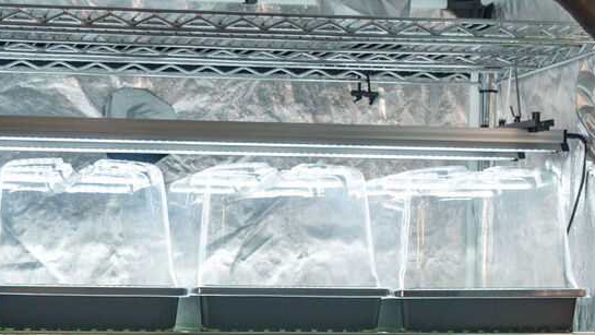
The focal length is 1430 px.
Prompt: What is the depth value of the clear plastic dome @ (272, 226)? [m]
Response: 2.02

Prompt: What's the depth of the black cable @ (583, 175) in this frame? [m]
Response: 2.24

